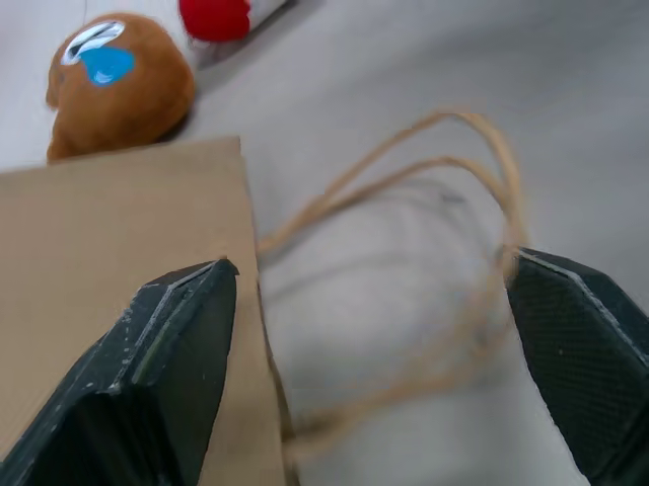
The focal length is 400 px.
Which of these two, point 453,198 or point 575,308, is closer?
point 575,308

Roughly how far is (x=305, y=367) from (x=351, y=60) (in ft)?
0.492

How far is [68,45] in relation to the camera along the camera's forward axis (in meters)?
0.220

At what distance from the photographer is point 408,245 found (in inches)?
5.53

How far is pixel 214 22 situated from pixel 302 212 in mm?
146

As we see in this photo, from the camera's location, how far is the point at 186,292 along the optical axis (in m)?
0.074

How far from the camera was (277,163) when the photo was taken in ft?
0.595

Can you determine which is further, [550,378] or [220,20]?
[220,20]

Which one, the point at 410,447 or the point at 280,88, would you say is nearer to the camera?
the point at 410,447

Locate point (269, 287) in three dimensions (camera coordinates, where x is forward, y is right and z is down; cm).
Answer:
(15.2, -2.1, 1.6)

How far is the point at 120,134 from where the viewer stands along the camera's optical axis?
0.216m

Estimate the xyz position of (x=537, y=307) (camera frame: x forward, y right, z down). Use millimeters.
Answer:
(85, 46, 13)

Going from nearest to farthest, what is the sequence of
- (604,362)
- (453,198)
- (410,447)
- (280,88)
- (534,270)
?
(604,362)
(534,270)
(410,447)
(453,198)
(280,88)

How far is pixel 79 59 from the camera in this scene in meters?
0.213

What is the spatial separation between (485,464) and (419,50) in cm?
16.9

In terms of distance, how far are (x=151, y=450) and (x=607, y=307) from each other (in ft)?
0.252

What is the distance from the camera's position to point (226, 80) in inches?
9.18

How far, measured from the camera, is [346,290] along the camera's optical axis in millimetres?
141

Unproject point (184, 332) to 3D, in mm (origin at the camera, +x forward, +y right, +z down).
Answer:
(65, -23, 14)

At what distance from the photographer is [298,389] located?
0.421 feet

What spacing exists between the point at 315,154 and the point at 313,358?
8.8 centimetres

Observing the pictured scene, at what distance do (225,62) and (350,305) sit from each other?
7.19 inches

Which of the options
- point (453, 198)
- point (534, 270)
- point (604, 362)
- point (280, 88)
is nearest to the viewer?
point (604, 362)
